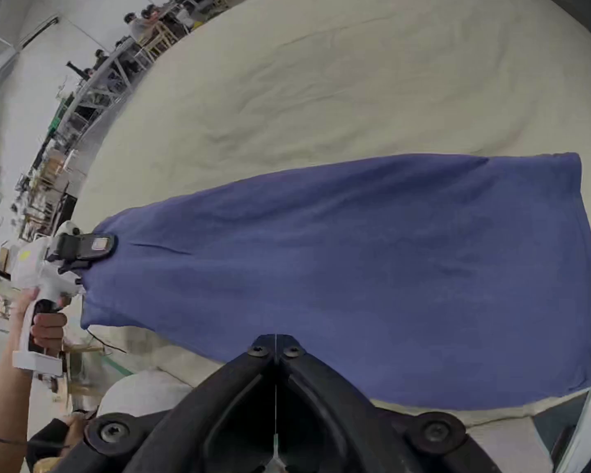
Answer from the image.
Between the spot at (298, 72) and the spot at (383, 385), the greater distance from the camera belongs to the spot at (298, 72).
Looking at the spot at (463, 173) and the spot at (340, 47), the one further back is the spot at (340, 47).
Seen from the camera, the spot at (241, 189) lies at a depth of 24 cm.
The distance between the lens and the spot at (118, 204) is 42 cm.
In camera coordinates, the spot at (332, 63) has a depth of 29 cm.
